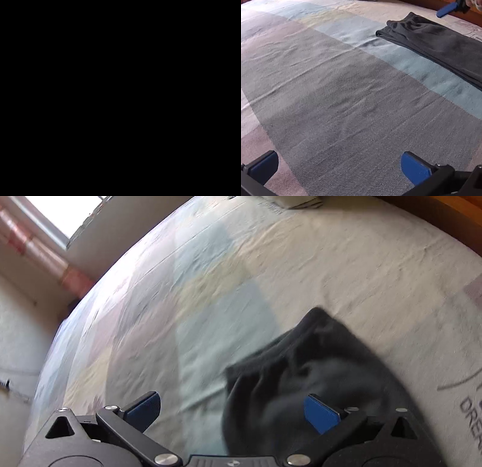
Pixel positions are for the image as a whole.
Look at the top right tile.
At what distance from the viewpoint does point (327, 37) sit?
1.449 ft

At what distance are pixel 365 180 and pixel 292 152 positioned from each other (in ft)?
0.298

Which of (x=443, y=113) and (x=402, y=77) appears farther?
(x=402, y=77)

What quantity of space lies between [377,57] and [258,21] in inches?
20.27

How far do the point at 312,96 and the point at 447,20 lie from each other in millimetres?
541

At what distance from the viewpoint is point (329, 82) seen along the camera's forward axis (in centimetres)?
30.3

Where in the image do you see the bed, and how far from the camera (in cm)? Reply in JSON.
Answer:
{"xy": [316, 78], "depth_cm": 30.9}

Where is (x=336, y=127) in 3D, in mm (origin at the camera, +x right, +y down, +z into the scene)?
(-31, 38, 234)

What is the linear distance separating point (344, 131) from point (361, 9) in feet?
1.719

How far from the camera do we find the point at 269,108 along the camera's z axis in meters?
0.258

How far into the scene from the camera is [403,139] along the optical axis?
223 mm

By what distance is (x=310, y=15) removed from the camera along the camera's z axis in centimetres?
58.9

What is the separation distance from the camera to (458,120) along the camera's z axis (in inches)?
9.71

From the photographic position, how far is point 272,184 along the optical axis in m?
0.172

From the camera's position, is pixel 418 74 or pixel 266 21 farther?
pixel 266 21

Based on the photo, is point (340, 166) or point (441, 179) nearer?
point (441, 179)

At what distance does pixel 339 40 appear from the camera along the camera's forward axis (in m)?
0.424

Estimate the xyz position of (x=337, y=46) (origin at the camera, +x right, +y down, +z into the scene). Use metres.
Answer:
(-0.051, -0.113, 0.401)
